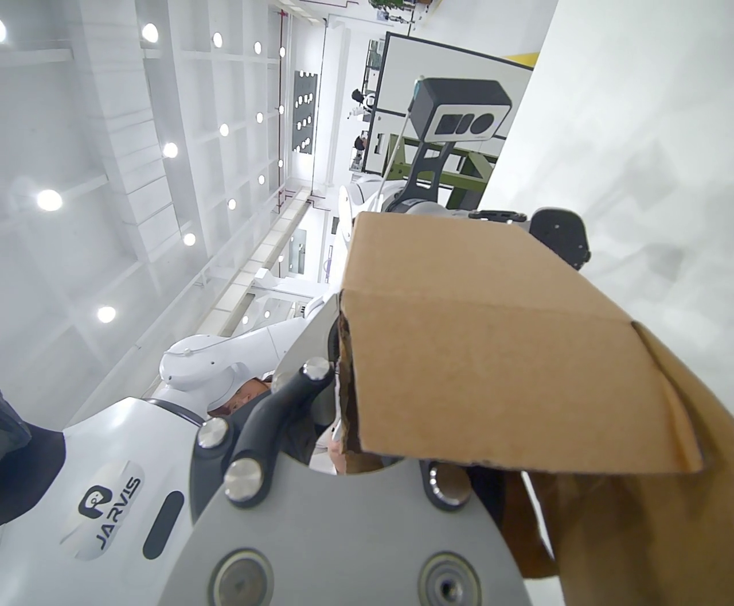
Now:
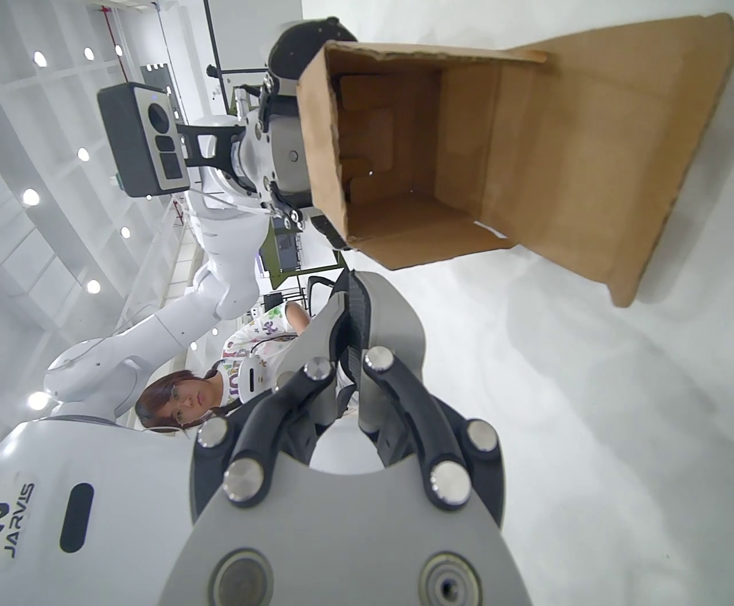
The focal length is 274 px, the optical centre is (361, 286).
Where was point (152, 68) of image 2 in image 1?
[304, 74]
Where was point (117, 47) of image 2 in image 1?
[282, 48]
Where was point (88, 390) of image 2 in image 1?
[195, 383]
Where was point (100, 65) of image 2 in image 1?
[263, 59]
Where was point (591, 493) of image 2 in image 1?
out of view
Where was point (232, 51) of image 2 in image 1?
[392, 94]
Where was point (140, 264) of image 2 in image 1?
[232, 234]
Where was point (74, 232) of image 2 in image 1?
[193, 190]
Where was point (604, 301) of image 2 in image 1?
out of view
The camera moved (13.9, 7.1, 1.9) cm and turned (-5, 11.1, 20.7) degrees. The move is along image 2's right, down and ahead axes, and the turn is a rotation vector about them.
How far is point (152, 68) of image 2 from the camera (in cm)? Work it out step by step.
Same point in image 1: (304, 74)
Lens distortion: too large to triangulate
Estimated depth ~ 458.7 cm
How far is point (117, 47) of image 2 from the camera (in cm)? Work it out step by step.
Same point in image 1: (282, 48)
Lens distortion: too large to triangulate
Estimated depth ~ 430.0 cm
